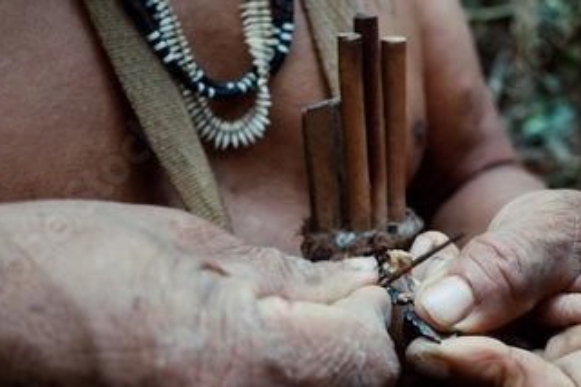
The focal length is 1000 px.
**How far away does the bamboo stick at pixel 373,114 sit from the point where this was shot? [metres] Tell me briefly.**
The depth is 0.422 m.

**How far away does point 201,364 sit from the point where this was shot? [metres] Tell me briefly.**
The depth is 0.297 m.

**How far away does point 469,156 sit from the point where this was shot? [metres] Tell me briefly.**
The depth is 0.536 m.

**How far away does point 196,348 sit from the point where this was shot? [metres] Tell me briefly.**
The depth is 0.297 m.

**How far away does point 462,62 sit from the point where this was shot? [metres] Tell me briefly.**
The depth is 0.517 m.

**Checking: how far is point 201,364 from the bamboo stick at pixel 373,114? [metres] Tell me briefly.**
Around 0.169 m.

